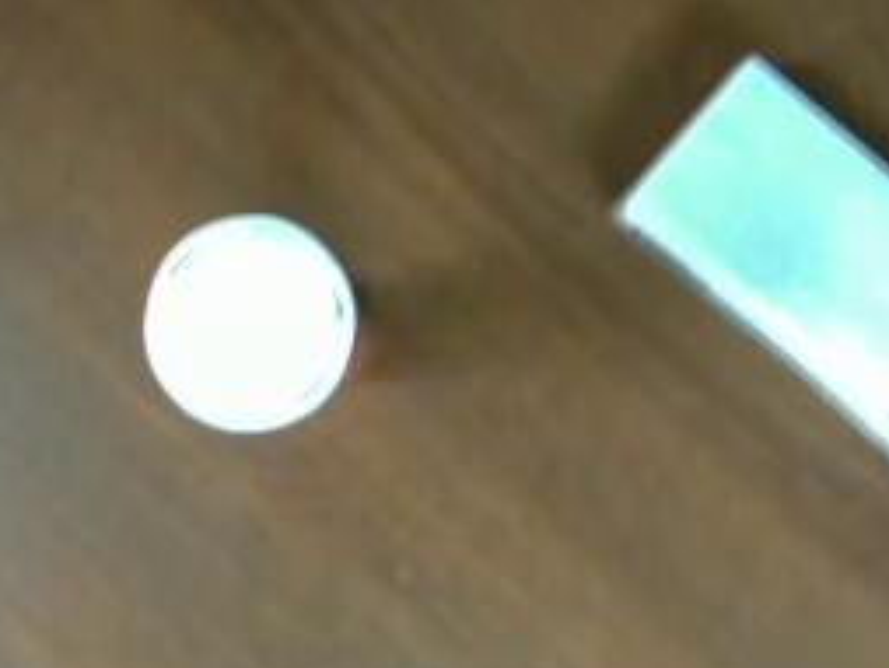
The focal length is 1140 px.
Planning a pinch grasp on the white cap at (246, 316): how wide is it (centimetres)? 3.5 cm.
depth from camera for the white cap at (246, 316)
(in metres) 0.187 m.
